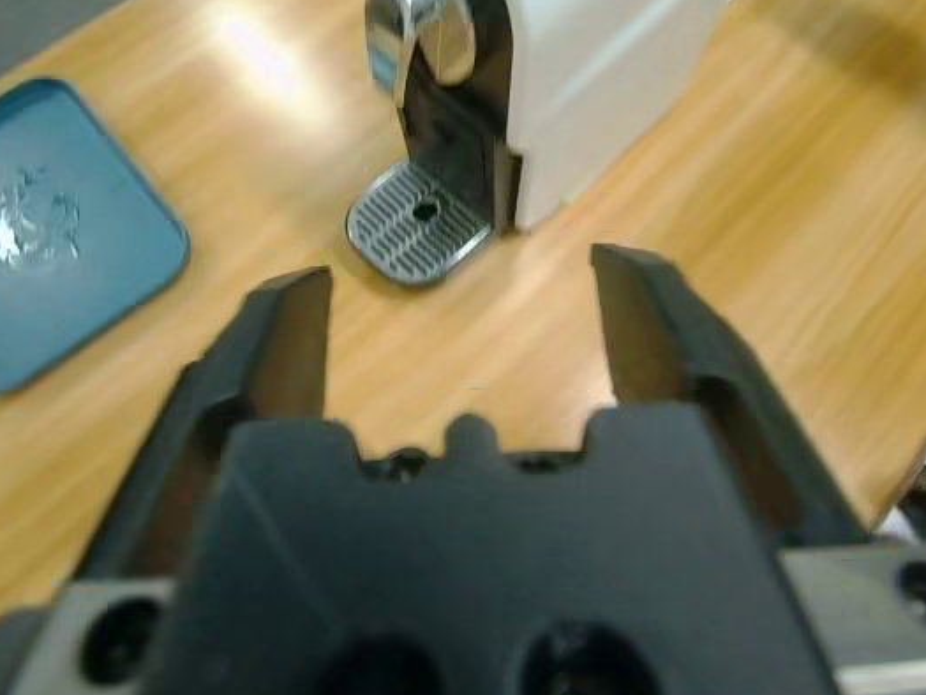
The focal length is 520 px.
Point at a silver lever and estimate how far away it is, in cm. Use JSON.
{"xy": [417, 4], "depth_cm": 20.3}
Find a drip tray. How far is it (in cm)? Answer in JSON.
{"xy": [408, 224], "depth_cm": 35.0}
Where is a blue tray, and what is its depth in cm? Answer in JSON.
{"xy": [29, 231], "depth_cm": 37.9}
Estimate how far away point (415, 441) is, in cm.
32.2
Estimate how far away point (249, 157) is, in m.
0.401
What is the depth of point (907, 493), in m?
0.293
